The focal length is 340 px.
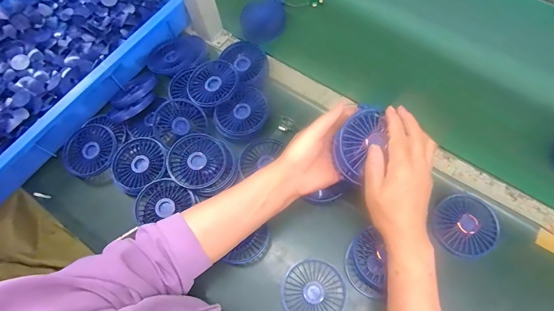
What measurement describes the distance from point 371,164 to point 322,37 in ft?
1.44

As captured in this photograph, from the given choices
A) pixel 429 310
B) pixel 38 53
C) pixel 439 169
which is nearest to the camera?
pixel 429 310

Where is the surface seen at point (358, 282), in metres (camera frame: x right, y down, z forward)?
(0.113, 0.177, 0.468)

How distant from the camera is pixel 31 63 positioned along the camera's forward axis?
0.60 metres

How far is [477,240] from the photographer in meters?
0.47

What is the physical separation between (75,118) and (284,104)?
0.34 metres

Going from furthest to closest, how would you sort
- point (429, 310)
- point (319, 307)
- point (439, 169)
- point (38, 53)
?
point (38, 53)
point (439, 169)
point (319, 307)
point (429, 310)

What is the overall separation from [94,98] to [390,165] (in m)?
0.47

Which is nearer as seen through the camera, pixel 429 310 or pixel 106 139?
pixel 429 310

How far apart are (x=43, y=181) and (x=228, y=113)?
0.33 metres

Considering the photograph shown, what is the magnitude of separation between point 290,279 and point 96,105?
421 millimetres

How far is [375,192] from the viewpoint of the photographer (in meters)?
0.38

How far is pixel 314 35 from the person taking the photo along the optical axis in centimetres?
73.0

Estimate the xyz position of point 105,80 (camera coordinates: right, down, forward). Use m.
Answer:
(-0.277, -0.121, 0.543)

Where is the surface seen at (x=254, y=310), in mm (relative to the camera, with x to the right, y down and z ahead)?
(-30, 211, 458)

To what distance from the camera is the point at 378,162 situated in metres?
0.38

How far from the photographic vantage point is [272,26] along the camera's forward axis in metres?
0.64

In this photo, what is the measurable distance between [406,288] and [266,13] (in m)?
0.51

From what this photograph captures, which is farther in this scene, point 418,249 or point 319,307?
point 319,307

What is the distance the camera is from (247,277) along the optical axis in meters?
0.48

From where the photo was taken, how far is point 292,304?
1.498ft

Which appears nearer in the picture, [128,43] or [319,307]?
[319,307]

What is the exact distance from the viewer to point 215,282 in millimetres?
485
